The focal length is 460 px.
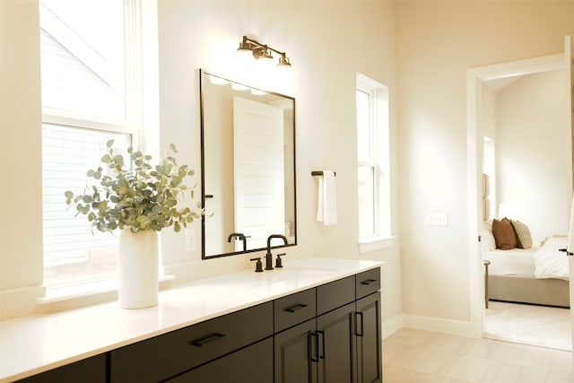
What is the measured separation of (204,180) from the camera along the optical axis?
2.33 metres

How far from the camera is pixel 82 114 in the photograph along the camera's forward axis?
192 centimetres

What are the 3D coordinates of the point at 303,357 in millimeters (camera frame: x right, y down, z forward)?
(75, 753, 2076)

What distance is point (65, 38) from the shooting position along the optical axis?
74.9 inches

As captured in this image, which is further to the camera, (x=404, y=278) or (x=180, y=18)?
(x=404, y=278)

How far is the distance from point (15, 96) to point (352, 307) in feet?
6.08

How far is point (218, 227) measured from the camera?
7.93ft

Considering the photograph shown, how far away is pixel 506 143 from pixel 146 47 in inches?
277

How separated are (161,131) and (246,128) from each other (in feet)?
2.16

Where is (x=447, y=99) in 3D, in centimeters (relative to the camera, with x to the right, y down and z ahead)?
(150, -86, 428)

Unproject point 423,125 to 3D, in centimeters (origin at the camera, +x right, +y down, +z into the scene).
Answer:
(132, -64, 440)

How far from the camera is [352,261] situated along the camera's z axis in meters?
2.90

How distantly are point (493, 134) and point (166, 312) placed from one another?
735 centimetres

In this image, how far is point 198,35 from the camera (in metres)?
2.32

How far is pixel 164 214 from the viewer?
1.67 m

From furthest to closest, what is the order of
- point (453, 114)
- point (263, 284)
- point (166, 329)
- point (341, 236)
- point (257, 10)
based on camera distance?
point (453, 114), point (341, 236), point (257, 10), point (263, 284), point (166, 329)

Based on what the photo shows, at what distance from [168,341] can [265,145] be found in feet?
5.31

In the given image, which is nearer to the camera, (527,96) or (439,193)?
(439,193)

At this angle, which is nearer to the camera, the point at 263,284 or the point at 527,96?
the point at 263,284

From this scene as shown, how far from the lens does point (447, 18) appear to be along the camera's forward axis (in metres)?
4.27

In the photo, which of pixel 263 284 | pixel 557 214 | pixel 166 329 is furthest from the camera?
pixel 557 214

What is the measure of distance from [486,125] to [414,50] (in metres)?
3.56

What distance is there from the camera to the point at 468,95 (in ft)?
13.6
